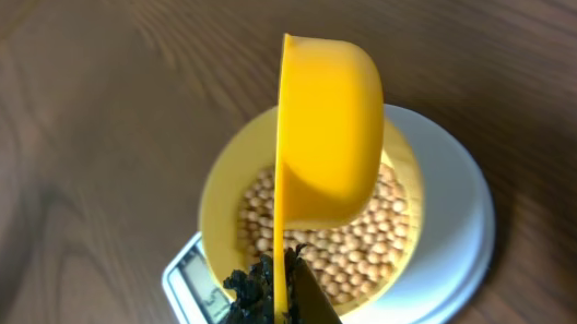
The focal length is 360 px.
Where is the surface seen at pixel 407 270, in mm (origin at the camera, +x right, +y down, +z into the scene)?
(61, 56, 187)

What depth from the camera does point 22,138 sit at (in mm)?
487

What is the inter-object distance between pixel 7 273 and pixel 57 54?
1.147ft

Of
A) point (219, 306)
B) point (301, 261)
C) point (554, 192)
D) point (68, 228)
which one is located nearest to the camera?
point (301, 261)

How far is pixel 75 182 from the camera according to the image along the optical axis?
394mm

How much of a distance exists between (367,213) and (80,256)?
0.299 metres

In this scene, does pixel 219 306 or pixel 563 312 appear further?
pixel 219 306

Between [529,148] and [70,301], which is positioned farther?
[70,301]

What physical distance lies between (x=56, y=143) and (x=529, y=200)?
503mm

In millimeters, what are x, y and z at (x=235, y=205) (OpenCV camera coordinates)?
(-33, 27, 220)

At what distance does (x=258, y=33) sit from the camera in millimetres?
370

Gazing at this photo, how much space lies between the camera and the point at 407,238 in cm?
18.6

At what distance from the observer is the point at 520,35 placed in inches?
10.10

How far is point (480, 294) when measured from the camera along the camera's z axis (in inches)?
8.01

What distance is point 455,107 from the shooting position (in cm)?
25.4

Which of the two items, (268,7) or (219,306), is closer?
(219,306)

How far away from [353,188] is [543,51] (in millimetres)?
228

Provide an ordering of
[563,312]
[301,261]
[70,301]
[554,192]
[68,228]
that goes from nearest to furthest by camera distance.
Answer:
[301,261] → [563,312] → [554,192] → [70,301] → [68,228]

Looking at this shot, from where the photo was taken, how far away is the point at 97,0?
56.7 centimetres

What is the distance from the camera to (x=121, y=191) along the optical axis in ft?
1.173

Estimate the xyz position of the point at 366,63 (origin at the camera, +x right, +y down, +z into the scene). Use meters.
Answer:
(0.023, -0.029, 0.108)

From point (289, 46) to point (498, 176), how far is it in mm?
181

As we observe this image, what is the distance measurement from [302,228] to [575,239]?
0.177 metres
